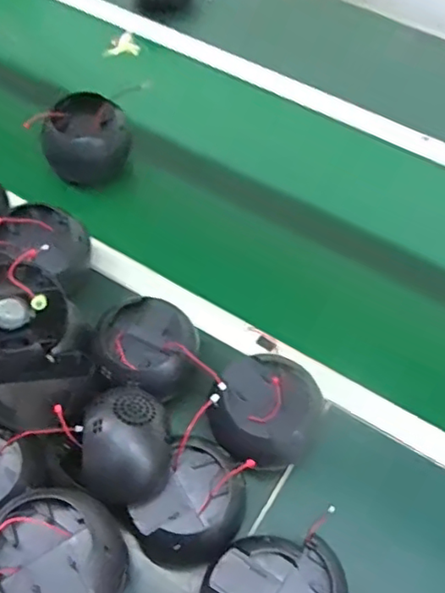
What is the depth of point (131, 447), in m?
0.599
